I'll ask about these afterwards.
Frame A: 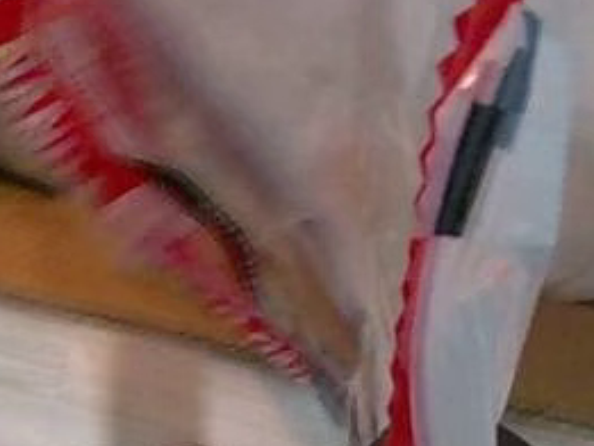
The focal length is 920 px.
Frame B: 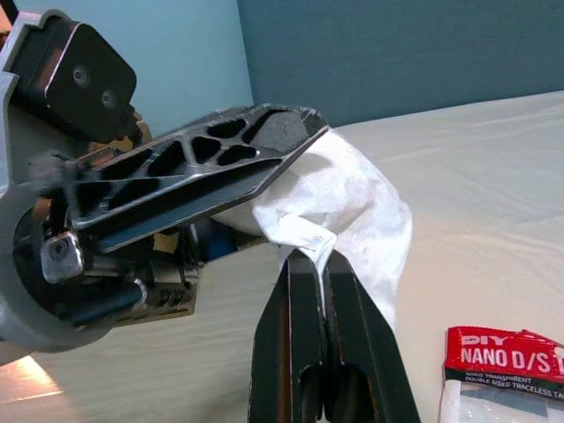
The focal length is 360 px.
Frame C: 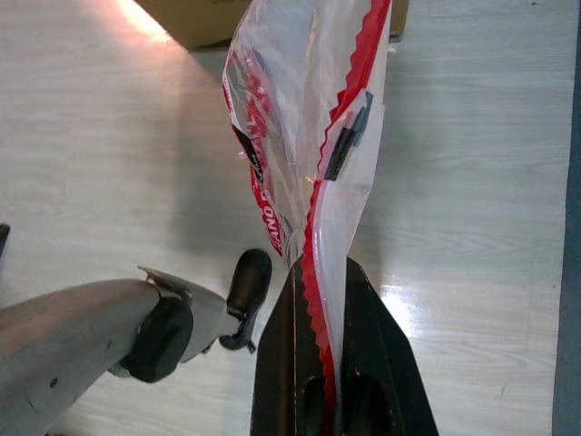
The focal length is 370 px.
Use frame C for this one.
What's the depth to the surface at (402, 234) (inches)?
25.2 inches

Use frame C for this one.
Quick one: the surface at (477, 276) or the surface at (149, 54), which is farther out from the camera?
The surface at (149, 54)

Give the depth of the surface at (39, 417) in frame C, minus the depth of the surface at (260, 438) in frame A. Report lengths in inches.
-17.6 inches

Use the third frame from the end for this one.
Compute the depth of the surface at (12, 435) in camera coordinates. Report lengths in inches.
27.9 inches

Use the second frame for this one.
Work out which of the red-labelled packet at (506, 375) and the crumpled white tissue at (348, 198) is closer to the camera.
The crumpled white tissue

